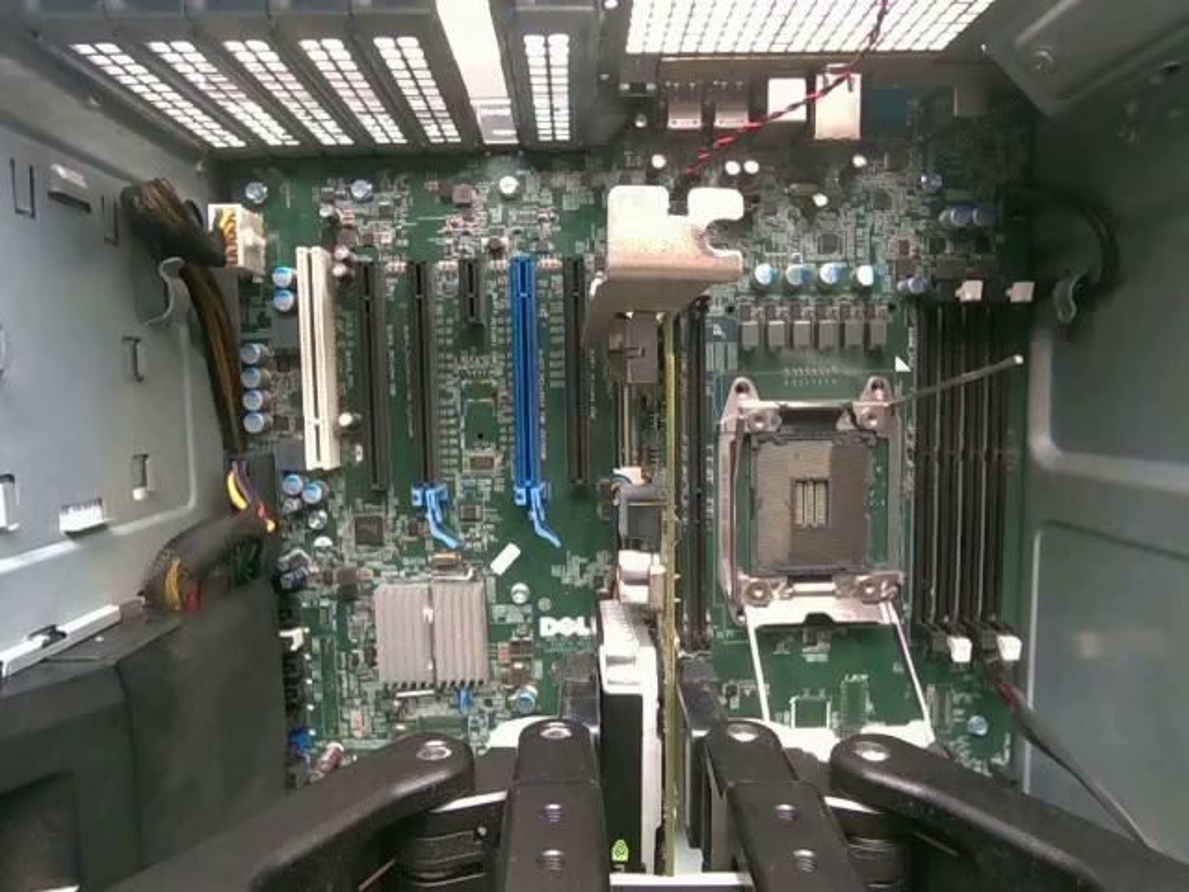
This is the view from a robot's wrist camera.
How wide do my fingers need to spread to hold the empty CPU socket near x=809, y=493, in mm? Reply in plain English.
To fit around the empty CPU socket near x=809, y=493, the fingers should spread 50mm.
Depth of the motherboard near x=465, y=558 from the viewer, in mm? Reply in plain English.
The motherboard near x=465, y=558 appears at a camera distance of 302mm.
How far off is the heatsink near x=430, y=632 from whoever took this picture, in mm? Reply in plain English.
The heatsink near x=430, y=632 appears at a camera distance of 299mm.
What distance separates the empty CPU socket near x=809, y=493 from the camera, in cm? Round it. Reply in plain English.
The empty CPU socket near x=809, y=493 appears at a camera distance of 30cm.
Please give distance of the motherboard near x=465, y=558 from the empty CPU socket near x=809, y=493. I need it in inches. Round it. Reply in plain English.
The straight-line distance between the motherboard near x=465, y=558 and the empty CPU socket near x=809, y=493 is 6in.
